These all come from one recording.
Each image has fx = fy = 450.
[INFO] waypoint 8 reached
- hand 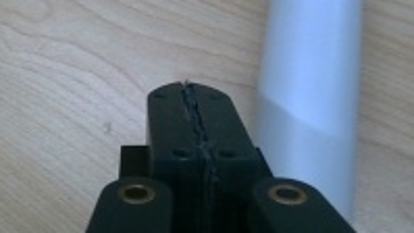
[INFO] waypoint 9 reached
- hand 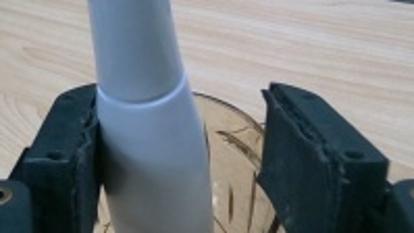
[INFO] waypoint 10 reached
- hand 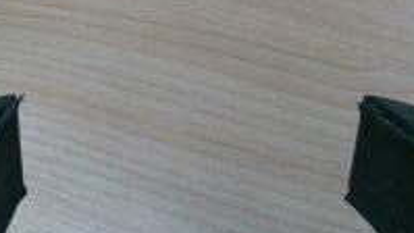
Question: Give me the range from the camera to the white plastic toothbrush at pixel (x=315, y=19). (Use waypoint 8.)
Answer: Its depth is about 13.2cm.

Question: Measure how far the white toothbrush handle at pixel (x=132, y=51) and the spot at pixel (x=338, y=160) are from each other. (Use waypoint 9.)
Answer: That's roughly 3.8cm.

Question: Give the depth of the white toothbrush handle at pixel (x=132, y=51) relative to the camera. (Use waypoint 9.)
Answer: It's about 7.4cm away.

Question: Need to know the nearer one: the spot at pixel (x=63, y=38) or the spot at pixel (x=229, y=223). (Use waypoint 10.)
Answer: The closer one is the spot at pixel (x=229, y=223).

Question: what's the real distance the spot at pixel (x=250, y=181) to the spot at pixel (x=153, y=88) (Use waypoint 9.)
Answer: Straight line: 9.0cm.

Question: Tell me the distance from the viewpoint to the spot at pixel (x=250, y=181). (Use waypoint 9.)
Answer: The camera is 16.0cm from the spot at pixel (x=250, y=181).

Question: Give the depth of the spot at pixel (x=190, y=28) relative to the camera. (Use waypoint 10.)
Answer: That's 19.1cm.

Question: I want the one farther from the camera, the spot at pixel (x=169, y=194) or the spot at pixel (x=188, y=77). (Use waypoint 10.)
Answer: The spot at pixel (x=188, y=77), I'd say.

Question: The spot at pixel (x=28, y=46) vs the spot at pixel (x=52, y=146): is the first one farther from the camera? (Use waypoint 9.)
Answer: yes

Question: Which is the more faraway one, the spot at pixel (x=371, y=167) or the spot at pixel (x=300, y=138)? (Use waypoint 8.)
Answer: The spot at pixel (x=371, y=167) is farther.

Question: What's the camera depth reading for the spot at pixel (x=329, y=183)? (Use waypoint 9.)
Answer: I'd estimate 7.8cm.

